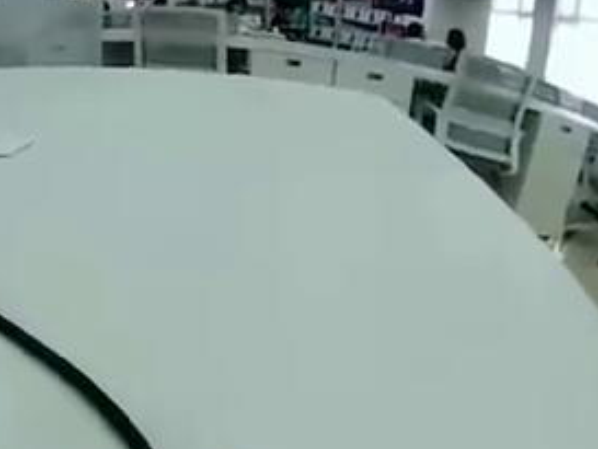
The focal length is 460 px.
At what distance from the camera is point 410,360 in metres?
0.189

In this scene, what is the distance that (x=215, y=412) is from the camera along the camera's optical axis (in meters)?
0.144

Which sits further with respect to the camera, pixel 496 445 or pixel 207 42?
pixel 207 42

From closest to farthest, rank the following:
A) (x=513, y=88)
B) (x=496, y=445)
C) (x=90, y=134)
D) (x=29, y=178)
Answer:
(x=496, y=445) < (x=29, y=178) < (x=90, y=134) < (x=513, y=88)

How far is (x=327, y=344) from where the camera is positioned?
0.188 m

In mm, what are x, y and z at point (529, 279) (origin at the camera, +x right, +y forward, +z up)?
(158, 282, -33)

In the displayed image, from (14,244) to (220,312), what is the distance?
12.0cm

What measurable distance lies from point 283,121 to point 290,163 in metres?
0.167

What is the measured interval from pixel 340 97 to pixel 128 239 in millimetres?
661

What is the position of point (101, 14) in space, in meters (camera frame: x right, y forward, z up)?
(-0.449, 0.969, 0.527)

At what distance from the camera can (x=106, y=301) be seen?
18.4 cm

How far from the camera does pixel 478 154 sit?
227.9cm

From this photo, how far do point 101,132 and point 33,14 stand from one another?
0.810 meters

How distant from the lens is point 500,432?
15.7 centimetres

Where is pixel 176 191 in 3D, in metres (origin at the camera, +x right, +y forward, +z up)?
(-0.083, 0.305, 0.023)

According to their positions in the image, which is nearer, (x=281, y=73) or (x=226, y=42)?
(x=226, y=42)

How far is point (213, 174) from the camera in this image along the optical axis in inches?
13.77

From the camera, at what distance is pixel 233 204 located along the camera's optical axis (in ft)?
0.989

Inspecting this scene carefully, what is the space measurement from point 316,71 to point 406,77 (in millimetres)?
469

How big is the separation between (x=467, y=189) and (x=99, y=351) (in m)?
0.380

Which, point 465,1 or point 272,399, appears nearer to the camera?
point 272,399

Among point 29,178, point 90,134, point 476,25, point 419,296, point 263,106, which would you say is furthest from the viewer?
point 476,25

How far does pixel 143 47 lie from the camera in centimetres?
201.1
